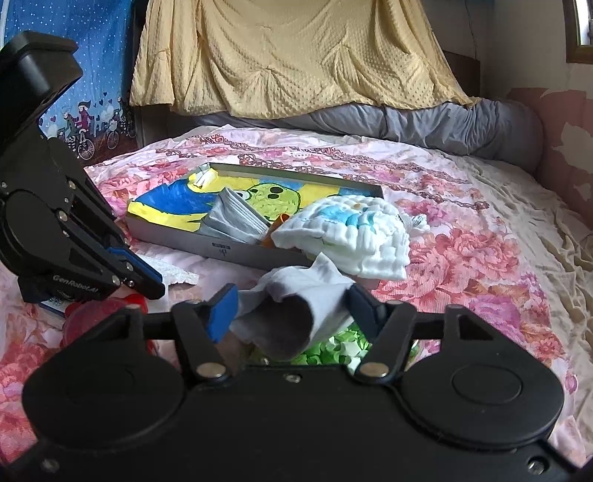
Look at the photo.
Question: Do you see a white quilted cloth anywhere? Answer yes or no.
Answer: yes

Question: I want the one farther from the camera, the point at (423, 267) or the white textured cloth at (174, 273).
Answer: the point at (423, 267)

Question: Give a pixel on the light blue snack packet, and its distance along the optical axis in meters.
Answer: not in the image

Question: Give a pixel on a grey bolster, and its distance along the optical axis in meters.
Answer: (426, 126), 0.899 metres

